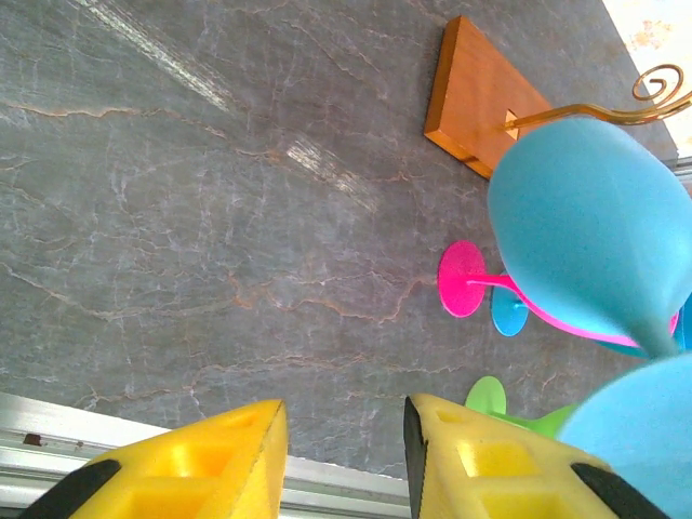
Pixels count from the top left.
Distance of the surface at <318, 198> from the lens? 31.8 cm
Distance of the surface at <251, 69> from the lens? 28.6 cm
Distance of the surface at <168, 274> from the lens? 25.3 cm
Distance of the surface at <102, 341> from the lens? 23.2 cm
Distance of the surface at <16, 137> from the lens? 20.9 cm
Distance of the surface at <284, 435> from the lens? 9.3 cm
